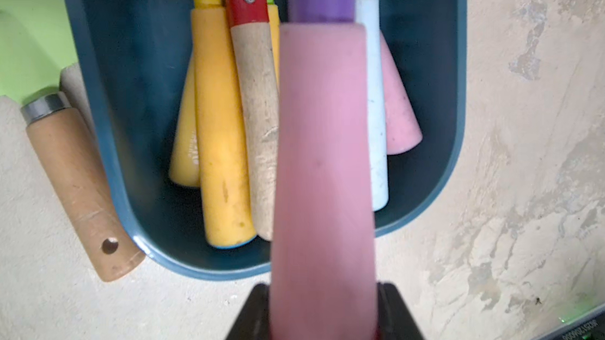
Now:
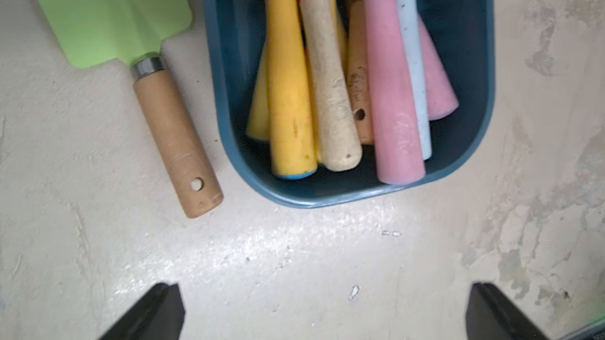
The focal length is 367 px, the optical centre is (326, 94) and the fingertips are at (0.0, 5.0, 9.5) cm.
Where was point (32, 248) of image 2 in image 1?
out of view
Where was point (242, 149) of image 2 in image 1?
[163, 202]
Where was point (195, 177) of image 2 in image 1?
[105, 238]
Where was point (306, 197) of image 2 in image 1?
[246, 262]
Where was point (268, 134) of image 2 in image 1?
[197, 187]
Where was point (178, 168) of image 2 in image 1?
[85, 229]
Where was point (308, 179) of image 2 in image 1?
[243, 247]
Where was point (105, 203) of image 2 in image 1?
[14, 256]
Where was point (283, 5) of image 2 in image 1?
[212, 40]
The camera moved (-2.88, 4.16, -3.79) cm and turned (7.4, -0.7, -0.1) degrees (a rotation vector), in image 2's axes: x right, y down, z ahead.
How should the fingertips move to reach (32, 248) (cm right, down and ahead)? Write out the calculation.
In image 1: out of view, so can't triangulate
Depth by eye ≈ 20.7 cm
Right of the camera ≈ -16.6 cm
Down from the camera ≈ 8.2 cm
From the fingertips = (right, down, depth) - fingertips = (-16.6, 8.2, 20.7) - (0.0, 5.0, 9.5) = (-16.6, 3.2, 11.2) cm
Between the fingers? no
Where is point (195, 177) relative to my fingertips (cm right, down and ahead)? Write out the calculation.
In image 1: (105, 238)
Lens distortion: small
Corrected for the turn = (105, 238) rotated by (-7.4, 0.7, 0.1) degrees = (97, 294)
Disparity in y = 294 - 177 = 117 px
Pixels from centre = 294 - 94 = 200 px
Depth = (focal length * move down - pixels from centre * move ahead) / disparity = (367 * 4.16 - 200 * (-3.79)) / 117 = (1526.72 - (-758)) / 117 = 2284.72 / 117 = 19.5 cm
Right of the camera ≈ -7.0 cm
Down from the camera ≈ 4.1 cm
From the fingertips = (right, down, depth) - fingertips = (-7.0, 4.1, 19.5) - (0.0, 5.0, 9.5) = (-7.0, -0.9, 10.0) cm
Between the fingers? no
